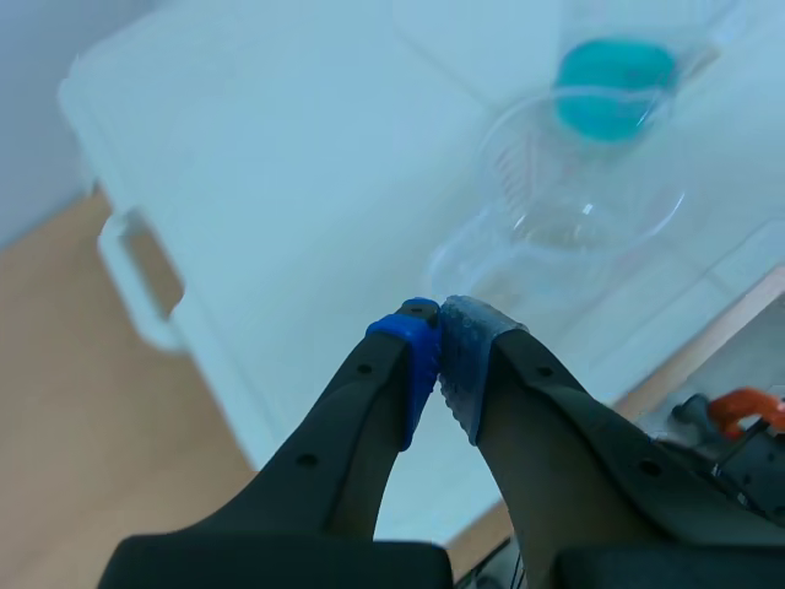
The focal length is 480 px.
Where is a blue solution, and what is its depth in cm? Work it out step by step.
Position in the image: (613, 92)
Opposite edges: (558, 76), (661, 102)
Apparent size = √((661 - 558)² + (102 - 76)²) = 106 px
Actual size ≈ 6.8 cm
Distance = focal length · actual size / apparent size = 480 · 6.8 / 106 = 30.8 cm
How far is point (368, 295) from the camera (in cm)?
31.6
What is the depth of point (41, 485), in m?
0.519
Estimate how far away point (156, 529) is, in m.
0.483
